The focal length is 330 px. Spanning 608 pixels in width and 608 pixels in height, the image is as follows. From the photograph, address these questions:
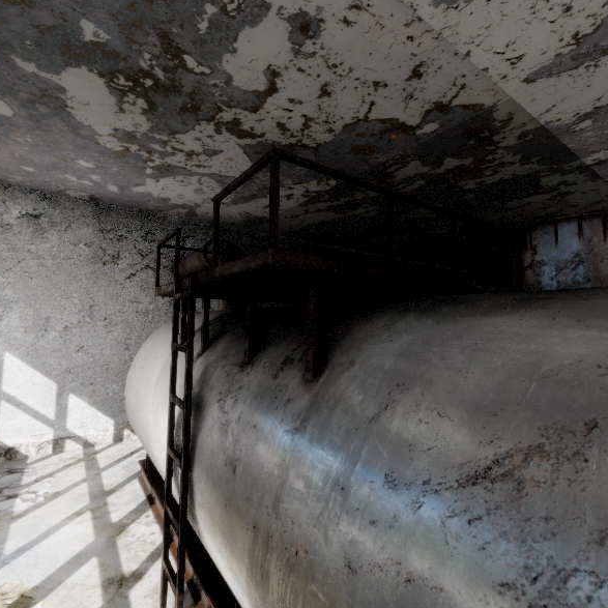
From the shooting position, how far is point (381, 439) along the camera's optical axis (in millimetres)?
1807

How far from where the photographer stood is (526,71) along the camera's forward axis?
4.43m

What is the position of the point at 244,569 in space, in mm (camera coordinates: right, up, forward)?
(-433, -1931, 2478)

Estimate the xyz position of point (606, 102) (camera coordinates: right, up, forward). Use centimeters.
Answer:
(464, 311, 503)

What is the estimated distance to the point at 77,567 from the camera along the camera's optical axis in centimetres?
477

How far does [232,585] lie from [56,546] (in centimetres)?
421

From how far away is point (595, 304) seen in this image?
5.74 feet

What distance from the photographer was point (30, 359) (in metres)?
8.51

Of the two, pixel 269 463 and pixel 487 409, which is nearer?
pixel 487 409

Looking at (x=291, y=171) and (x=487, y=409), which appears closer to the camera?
(x=487, y=409)

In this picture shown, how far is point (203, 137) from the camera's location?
6089mm

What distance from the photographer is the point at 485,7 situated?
139 inches

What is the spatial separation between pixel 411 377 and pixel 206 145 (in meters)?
6.21

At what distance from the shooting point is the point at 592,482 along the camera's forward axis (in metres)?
1.14

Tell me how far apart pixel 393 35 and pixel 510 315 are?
3.79 meters

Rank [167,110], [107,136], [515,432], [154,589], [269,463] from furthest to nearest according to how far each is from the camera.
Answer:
[107,136], [167,110], [154,589], [269,463], [515,432]

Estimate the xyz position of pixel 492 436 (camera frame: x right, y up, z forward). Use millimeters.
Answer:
(806, -565, 1443)

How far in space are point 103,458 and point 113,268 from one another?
5.10 meters

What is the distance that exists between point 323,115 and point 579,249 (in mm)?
4534

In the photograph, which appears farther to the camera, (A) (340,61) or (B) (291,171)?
(B) (291,171)

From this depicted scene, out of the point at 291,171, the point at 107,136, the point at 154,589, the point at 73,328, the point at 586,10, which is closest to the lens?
the point at 586,10

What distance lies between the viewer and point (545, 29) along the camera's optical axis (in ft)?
12.4

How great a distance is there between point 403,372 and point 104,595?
5.08 m
